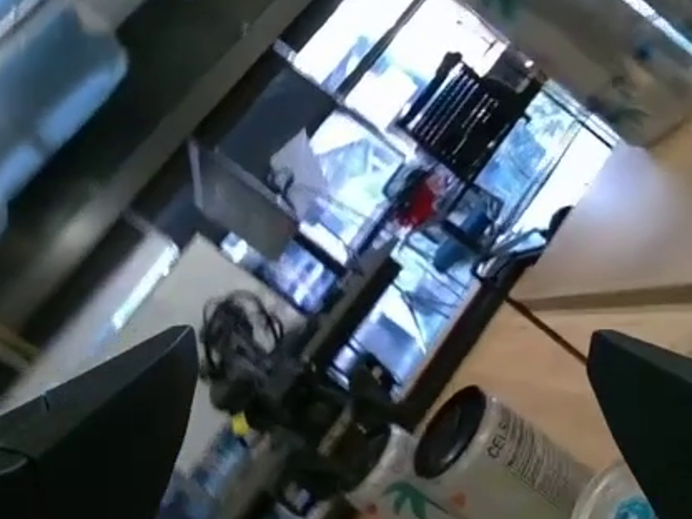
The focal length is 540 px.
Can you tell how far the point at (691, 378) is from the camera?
8.1 cm

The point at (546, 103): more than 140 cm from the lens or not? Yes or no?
yes

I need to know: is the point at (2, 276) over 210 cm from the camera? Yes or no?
yes

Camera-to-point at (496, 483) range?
24.4 cm

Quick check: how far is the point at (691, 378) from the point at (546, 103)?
317.1 cm

